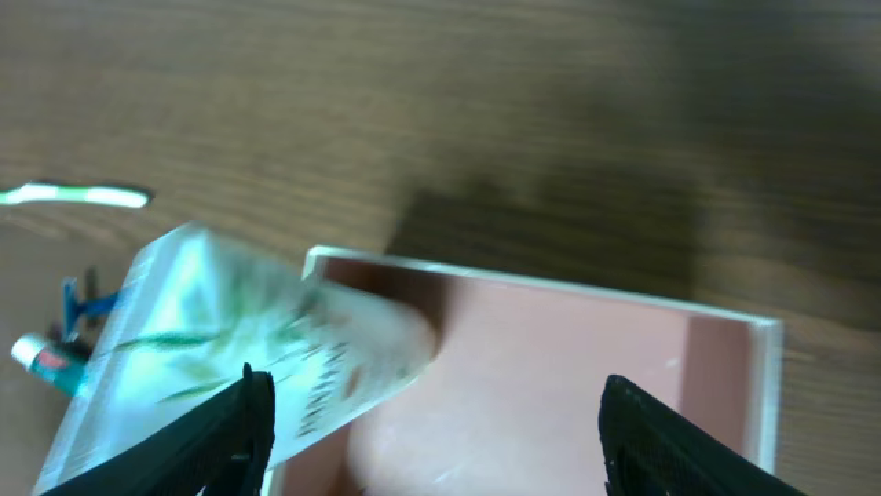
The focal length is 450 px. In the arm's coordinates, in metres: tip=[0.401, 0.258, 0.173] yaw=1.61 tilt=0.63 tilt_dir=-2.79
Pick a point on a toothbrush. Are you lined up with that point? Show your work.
Toothbrush: at (35, 192)
Where the gripper would land if it went straight down: (503, 352)
Error right in the picture ≈ -0.370 m
Error up in the picture ≈ 0.120 m
Picture right, in the arm's axes = (cos(yaw), sin(yaw)) = (cos(1.61), sin(1.61)) = (-0.039, 0.999)
Picture up, in the arm's axes = (-sin(yaw), cos(yaw)) = (-0.999, -0.039)
Move = error right × picture right + error up × picture up = -0.370 × (-0.039, 0.999) + 0.120 × (-0.999, -0.039) = (-0.105, -0.374) m
New position = tip + move = (0.401, 0.258) + (-0.105, -0.374) = (0.296, -0.116) m
Distance to move = √((-0.105)² + (-0.374)²) = 0.388 m
Lined up (within 0.02 m)? 0.388 ≥ 0.02, so no
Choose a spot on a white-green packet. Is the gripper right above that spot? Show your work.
White-green packet: at (218, 310)
Where the gripper would land if it went straight down: (503, 352)
Error right in the picture ≈ -0.044 m
Error up in the picture ≈ 0.021 m
Picture right, in the arm's axes = (cos(yaw), sin(yaw)) = (cos(1.61), sin(1.61)) = (-0.039, 0.999)
Picture up, in the arm's axes = (-sin(yaw), cos(yaw)) = (-0.999, -0.039)
Move = error right × picture right + error up × picture up = -0.044 × (-0.039, 0.999) + 0.021 × (-0.999, -0.039) = (-0.019, -0.045) m
New position = tip + move = (0.401, 0.258) + (-0.019, -0.045) = (0.382, 0.213) m
Distance to move = √((-0.019)² + (-0.045)²) = 0.049 m
Lined up (within 0.02 m)? 0.049 ≥ 0.02, so no
